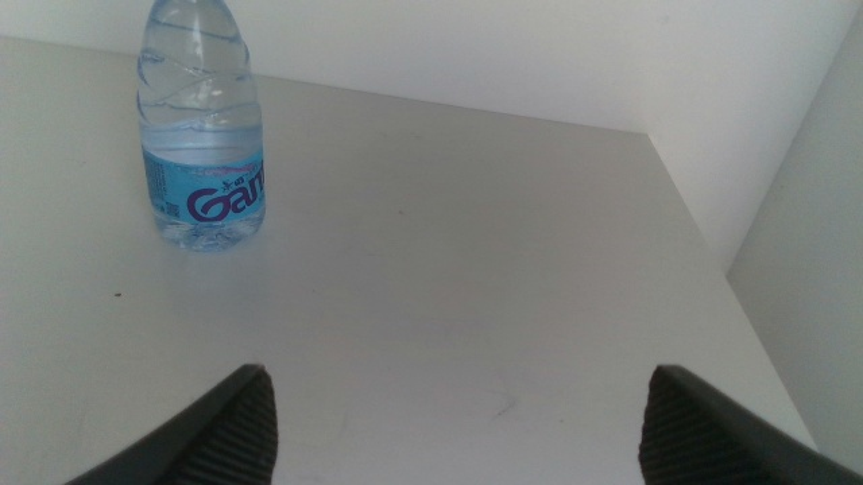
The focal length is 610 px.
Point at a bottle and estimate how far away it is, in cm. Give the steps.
Pixel: (198, 108)
Edge pixels: (141, 129), (260, 119)
Size in the image = √((260 − 141)² + (129 − 119)²) = 119 px
Physical size ≈ 6.3 cm
Distance from the camera = focal length × physical size / size in the image = 610 × 6.3 / 119 = 32.3 cm
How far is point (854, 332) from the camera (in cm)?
50.5
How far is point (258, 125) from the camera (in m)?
0.355
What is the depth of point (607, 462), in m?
0.277
